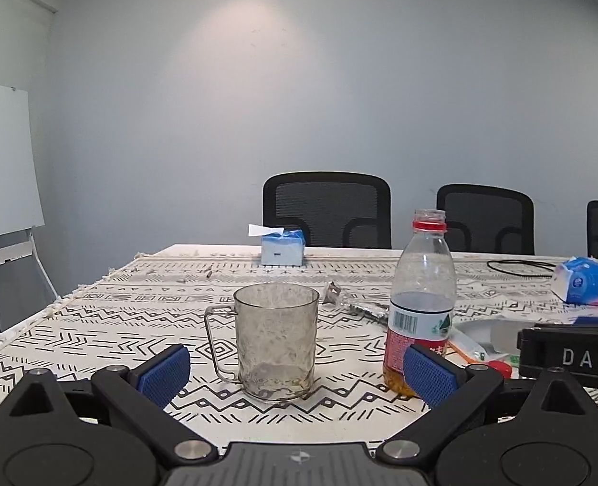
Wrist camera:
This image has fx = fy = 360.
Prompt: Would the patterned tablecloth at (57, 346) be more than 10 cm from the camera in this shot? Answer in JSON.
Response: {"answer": true}

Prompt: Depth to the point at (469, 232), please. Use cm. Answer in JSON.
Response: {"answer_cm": 131}

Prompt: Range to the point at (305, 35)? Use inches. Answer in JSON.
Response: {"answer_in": 70}

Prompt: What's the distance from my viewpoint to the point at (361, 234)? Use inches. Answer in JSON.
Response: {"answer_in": 49}

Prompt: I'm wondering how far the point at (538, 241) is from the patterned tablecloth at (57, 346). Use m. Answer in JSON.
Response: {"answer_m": 2.35}

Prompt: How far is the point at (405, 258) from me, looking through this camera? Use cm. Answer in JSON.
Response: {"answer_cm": 32}

